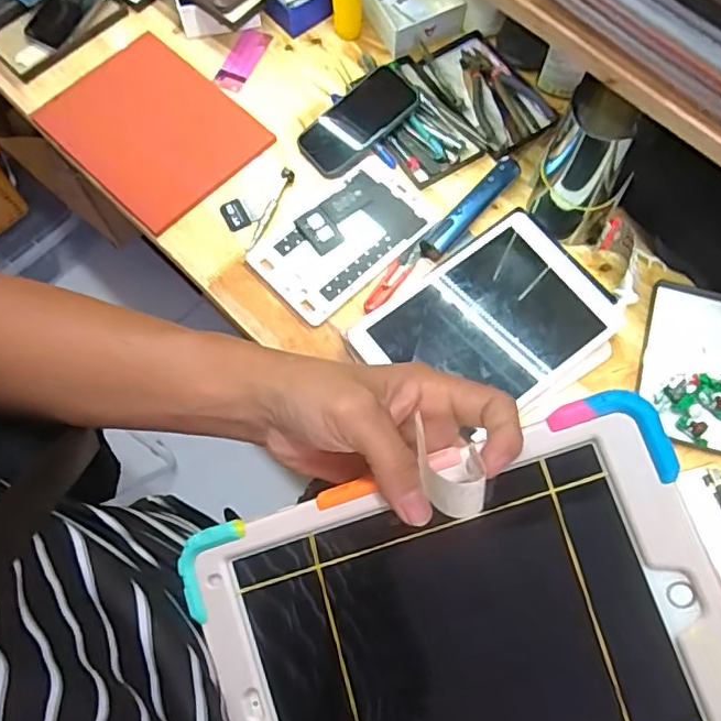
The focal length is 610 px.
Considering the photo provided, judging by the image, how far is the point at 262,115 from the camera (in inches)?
30.67

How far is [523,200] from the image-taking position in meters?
0.73

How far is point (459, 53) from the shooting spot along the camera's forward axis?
0.79 meters

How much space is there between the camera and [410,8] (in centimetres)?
82.3

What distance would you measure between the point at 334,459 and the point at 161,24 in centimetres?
74.2

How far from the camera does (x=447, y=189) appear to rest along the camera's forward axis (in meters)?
0.74

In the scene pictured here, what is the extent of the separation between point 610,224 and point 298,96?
407 mm

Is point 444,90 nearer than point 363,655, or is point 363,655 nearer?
point 363,655

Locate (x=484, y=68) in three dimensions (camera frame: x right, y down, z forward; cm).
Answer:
(15.4, -36.1, 77.8)

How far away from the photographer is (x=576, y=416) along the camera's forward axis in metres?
0.28

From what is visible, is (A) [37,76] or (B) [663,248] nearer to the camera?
(B) [663,248]

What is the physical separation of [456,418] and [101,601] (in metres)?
0.19

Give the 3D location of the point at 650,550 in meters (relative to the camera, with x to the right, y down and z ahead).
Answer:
(0.129, 0.085, 0.270)

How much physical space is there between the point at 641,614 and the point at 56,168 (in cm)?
115.2

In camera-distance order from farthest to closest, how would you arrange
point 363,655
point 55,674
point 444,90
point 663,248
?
point 444,90 > point 663,248 > point 363,655 > point 55,674

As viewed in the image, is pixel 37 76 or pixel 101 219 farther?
pixel 101 219

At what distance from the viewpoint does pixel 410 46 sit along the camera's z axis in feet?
2.58

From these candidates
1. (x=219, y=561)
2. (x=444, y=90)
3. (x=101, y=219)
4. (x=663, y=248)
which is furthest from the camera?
(x=101, y=219)

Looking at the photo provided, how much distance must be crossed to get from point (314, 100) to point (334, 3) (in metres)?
0.12

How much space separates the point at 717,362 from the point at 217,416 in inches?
21.83

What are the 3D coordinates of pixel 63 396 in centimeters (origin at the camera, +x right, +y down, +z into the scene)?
(-16.3, 2.0, 33.5)

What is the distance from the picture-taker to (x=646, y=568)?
0.27 m

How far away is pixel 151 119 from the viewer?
0.80 meters
